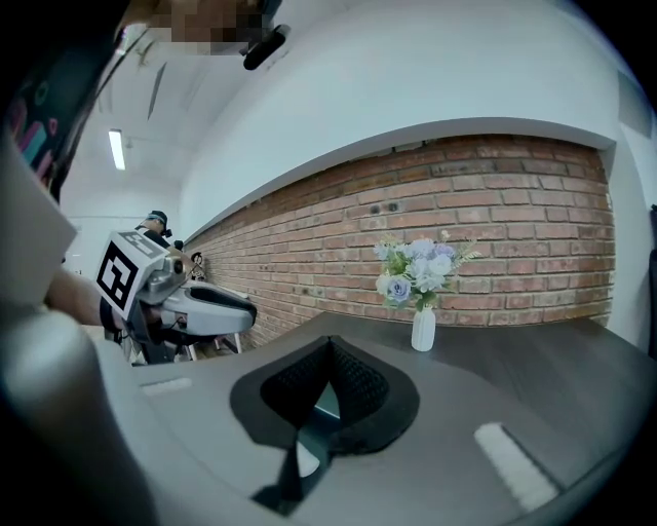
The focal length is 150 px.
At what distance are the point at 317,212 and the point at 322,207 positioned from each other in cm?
3.6

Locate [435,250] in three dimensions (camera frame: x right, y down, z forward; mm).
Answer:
(217, -20, 285)

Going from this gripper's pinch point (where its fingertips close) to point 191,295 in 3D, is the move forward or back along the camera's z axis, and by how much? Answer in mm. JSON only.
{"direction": "forward", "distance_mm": 52}

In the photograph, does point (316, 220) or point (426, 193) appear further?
point (316, 220)

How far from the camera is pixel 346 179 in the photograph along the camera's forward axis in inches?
24.49

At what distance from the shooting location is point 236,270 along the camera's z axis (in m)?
1.190

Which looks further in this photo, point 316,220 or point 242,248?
point 242,248

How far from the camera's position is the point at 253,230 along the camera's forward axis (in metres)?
1.017

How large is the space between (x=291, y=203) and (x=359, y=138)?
49.2cm

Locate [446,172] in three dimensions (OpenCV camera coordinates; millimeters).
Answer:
(397, -303, 418)

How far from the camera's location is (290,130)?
2.020 feet

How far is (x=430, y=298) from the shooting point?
28.2 centimetres

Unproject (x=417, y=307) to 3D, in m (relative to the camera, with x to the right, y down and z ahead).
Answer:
(0.190, 0.106, 0.308)

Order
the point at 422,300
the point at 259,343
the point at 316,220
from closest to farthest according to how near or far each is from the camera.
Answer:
the point at 422,300 → the point at 316,220 → the point at 259,343

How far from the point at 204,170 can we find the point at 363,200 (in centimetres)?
205.5

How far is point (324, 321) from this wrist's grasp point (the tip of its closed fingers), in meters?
0.548

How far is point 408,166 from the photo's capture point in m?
0.486

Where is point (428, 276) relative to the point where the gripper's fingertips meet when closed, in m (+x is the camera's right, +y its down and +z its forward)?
(0.196, -0.020, 0.163)

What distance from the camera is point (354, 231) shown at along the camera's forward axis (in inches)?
24.46

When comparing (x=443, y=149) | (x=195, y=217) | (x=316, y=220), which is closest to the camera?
(x=443, y=149)

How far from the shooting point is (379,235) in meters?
0.569

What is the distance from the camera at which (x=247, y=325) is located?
15.4cm

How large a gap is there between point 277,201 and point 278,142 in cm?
33.2

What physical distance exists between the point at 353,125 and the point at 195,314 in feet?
2.178

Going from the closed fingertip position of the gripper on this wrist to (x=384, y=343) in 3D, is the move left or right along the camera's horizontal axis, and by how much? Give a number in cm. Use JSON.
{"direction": "right", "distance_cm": 16.7}

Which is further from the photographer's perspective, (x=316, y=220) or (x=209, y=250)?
(x=209, y=250)

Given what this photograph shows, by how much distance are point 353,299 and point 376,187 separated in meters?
0.465
